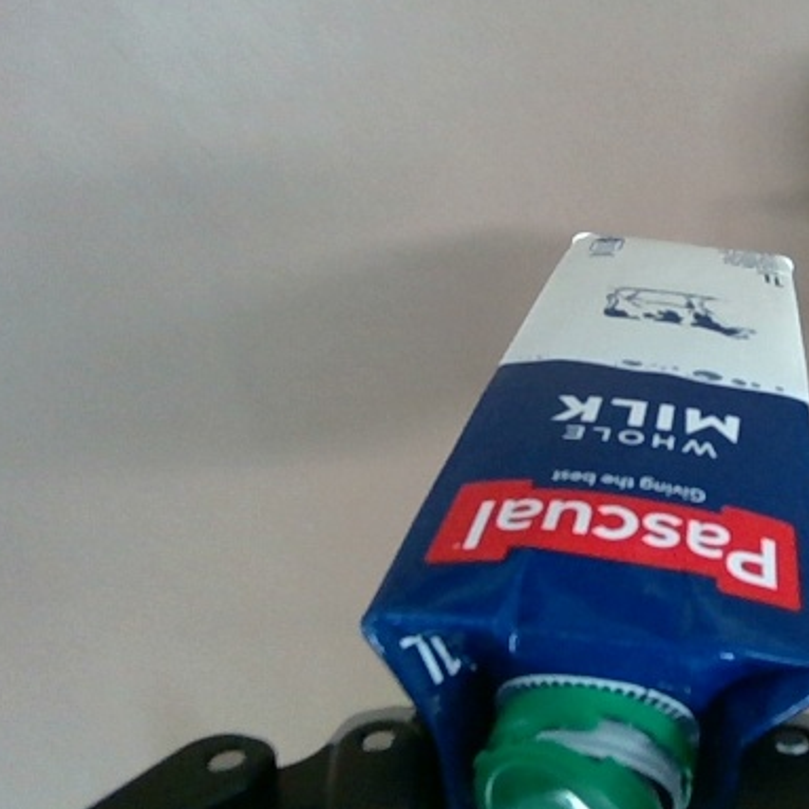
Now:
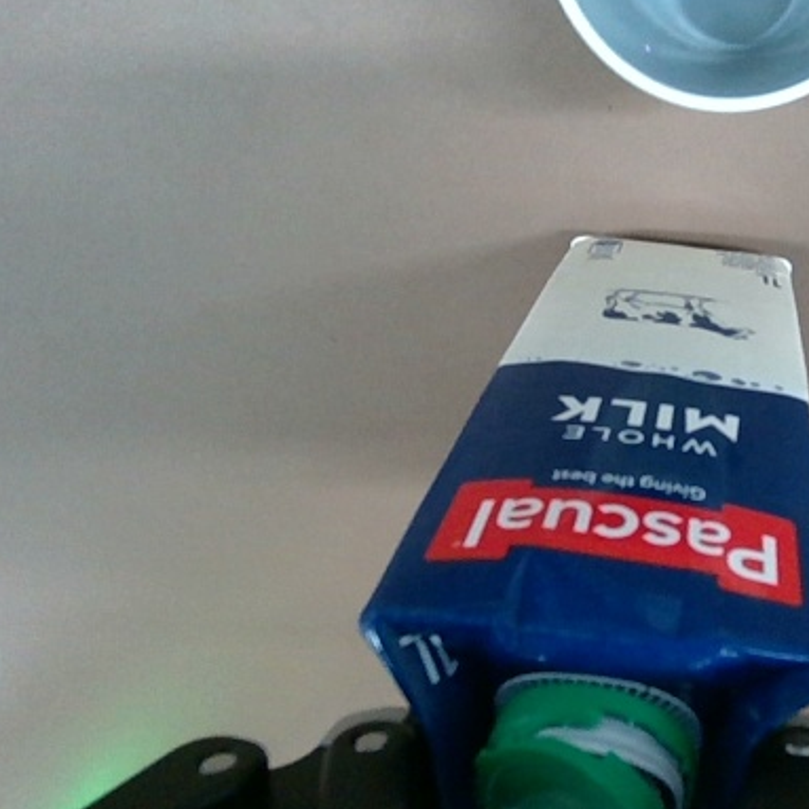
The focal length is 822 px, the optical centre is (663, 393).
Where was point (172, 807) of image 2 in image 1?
on the gripper
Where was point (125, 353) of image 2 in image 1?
hidden
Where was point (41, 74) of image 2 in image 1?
[486, 225]
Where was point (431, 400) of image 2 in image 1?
hidden
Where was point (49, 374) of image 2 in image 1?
[454, 434]
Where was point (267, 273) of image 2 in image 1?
hidden
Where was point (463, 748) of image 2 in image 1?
on the gripper
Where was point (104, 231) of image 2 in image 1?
[512, 325]
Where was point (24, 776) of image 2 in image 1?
hidden
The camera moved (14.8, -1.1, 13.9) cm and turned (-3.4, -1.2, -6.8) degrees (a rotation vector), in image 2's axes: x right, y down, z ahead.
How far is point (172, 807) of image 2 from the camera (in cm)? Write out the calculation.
In image 1: it moves with the camera, so can't triangulate
Estimated depth ≈ 9.9 cm
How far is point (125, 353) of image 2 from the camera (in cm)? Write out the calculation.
In image 1: hidden, so can't triangulate
Estimated depth ≈ 33.9 cm
